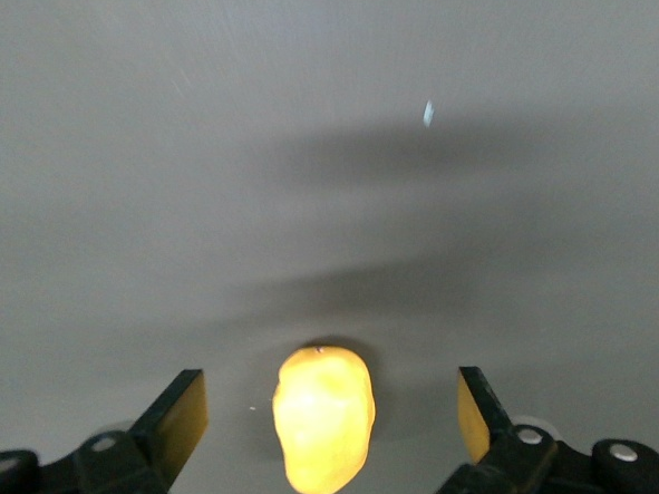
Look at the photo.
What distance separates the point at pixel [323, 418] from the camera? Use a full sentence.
The distance from the camera to the point at pixel [323, 418] comes out to 23.8 centimeters.
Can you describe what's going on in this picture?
A lumpy yellow object sits on a plain grey surface between the two open fingers of a gripper. The fingers are black with yellowish inner pads, and soft shadows stretch across the surface. A tiny pale fleck lies farther away.
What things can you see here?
I can see a lumpy yellow object, two black gripper fingers with yellowish pads, a small pale fleck and a grey surface.
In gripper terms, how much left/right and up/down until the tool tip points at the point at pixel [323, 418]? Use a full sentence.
Centering the claw on the point at pixel [323, 418] means moving it 1.0 centimeters to the left and 4.7 centimeters down.
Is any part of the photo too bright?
Yes, the middle of the yellow object looks overexposed.
